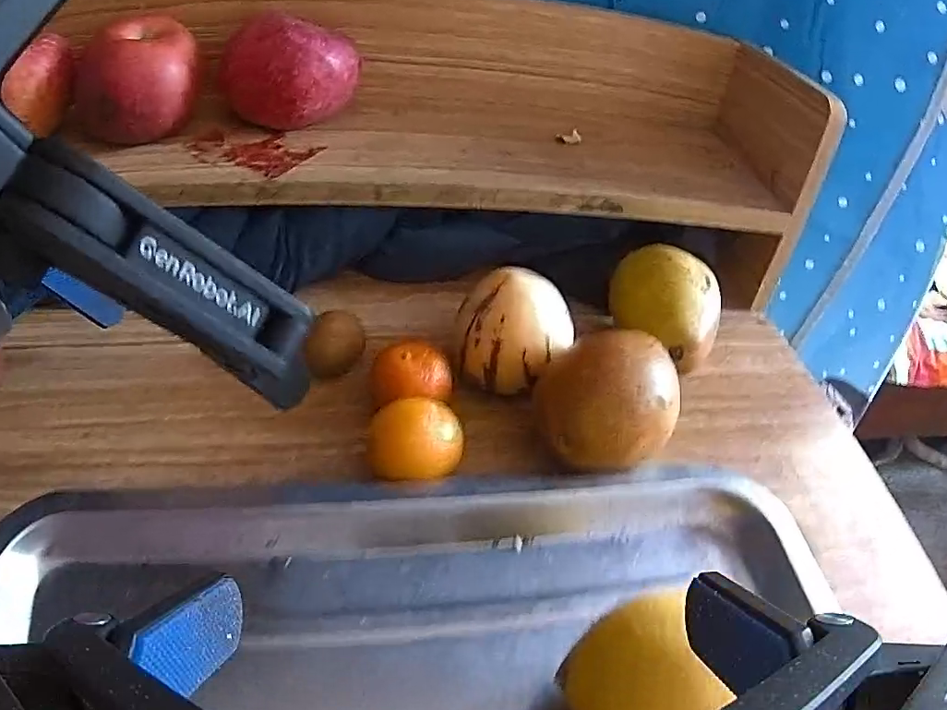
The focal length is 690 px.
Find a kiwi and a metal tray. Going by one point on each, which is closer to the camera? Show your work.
Kiwi: at (336, 342), depth ~ 28.5 cm
Metal tray: at (364, 506), depth ~ 23.3 cm
Depths: 23.3 < 28.5
Closer to the camera: metal tray
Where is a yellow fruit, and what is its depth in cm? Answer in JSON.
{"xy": [631, 681], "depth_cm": 17.2}
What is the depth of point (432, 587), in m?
0.229
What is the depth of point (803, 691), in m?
0.069
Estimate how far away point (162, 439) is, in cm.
25.7
